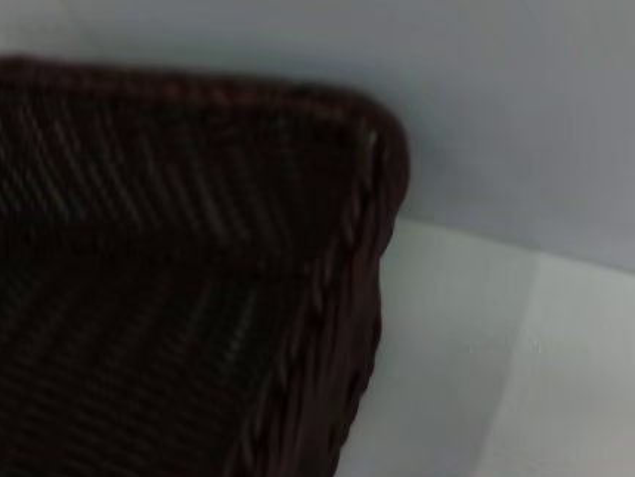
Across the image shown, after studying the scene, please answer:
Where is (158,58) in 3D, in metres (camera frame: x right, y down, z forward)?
(-0.064, -0.073, 0.368)

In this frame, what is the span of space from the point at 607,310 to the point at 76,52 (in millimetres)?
247

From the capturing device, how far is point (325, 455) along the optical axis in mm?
298

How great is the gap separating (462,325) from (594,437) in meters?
0.07

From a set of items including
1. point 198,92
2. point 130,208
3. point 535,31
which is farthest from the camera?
point 130,208

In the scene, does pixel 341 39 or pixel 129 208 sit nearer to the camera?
pixel 341 39

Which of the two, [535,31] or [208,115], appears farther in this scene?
[208,115]

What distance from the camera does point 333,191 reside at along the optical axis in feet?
1.04

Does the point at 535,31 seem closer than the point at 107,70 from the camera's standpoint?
Yes

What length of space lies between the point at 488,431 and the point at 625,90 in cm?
12.9

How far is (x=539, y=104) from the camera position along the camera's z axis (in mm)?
284

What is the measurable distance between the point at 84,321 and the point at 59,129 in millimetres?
82

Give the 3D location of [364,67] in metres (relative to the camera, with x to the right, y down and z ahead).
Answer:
(0.016, -0.060, 0.310)

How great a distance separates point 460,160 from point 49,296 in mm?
192

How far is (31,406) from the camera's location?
1.195ft

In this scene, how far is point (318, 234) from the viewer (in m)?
0.34

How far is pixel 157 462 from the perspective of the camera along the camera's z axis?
334mm

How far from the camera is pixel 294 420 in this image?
0.23m

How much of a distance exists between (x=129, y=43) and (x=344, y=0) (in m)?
0.12

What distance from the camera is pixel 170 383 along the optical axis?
35.5cm

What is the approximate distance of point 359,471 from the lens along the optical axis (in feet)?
1.05

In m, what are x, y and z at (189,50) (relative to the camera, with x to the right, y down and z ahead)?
(-0.050, -0.073, 0.353)

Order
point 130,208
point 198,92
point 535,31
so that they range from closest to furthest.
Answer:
point 535,31 → point 198,92 → point 130,208
